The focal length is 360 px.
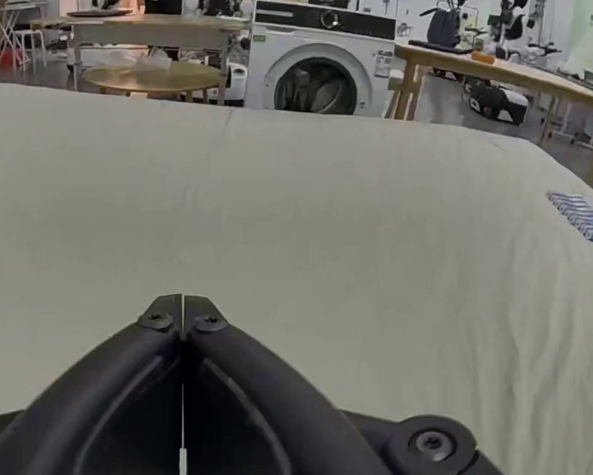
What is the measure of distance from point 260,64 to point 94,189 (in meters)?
1.05

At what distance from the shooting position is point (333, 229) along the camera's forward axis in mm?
494

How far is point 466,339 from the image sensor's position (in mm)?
371

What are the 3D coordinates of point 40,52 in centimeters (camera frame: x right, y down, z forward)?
(-321.9, -228.7, 332.2)

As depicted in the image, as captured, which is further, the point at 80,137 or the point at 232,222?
the point at 80,137

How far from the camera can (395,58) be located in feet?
4.53

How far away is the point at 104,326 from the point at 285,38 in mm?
1267

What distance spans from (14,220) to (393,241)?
0.49m

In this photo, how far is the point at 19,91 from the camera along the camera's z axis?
705mm

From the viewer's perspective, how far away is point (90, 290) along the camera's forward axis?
0.32 m

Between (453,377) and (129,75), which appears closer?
(453,377)

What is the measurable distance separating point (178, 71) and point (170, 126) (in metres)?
1.24

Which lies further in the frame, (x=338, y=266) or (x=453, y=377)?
(x=338, y=266)

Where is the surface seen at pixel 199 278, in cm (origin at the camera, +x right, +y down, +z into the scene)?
(-9.8, 4.5, 37.0)

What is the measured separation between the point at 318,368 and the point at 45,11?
21.090 ft

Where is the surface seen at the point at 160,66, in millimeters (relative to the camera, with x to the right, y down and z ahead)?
(-716, -924, 1692)

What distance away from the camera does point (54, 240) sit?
0.35 metres

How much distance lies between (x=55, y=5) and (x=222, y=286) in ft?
20.58

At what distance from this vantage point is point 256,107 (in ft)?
4.61

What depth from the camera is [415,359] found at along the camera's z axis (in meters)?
0.34

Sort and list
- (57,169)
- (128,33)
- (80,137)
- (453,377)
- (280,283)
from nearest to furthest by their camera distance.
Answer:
(453,377)
(280,283)
(57,169)
(80,137)
(128,33)

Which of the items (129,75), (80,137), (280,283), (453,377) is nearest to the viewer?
(453,377)

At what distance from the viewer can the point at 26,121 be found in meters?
0.56
